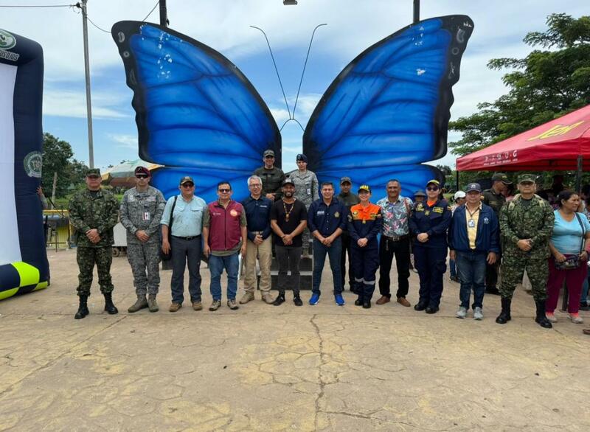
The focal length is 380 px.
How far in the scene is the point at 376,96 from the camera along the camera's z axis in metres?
5.51

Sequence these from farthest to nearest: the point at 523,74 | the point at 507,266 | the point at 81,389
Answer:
the point at 523,74 → the point at 507,266 → the point at 81,389

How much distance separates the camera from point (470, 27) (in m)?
5.09

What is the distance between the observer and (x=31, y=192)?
5.68m

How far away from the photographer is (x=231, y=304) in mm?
4723

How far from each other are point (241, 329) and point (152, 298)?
1.41 m

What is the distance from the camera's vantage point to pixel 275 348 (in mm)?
3480

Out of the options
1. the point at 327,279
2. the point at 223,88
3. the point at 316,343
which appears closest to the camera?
the point at 316,343

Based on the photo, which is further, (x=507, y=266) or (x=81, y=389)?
(x=507, y=266)

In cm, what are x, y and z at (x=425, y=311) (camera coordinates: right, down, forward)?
(163, 119, 466)

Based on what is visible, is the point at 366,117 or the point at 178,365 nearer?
the point at 178,365

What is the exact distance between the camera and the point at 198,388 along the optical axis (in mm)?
2732

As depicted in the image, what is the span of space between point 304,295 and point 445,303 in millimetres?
1955

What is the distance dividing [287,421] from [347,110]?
4.41m

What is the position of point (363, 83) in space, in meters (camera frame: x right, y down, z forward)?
(0.99, -1.92, 5.45)

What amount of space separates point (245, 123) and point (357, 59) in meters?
1.86

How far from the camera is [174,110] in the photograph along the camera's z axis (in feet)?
18.0

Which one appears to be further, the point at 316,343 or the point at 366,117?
the point at 366,117

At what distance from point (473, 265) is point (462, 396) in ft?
7.13

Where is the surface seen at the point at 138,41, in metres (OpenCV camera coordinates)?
(-2.15, -2.40, 5.15)

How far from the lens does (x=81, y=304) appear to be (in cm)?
451

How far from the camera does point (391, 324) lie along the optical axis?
13.6 ft

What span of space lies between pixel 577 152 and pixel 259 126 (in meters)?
4.16
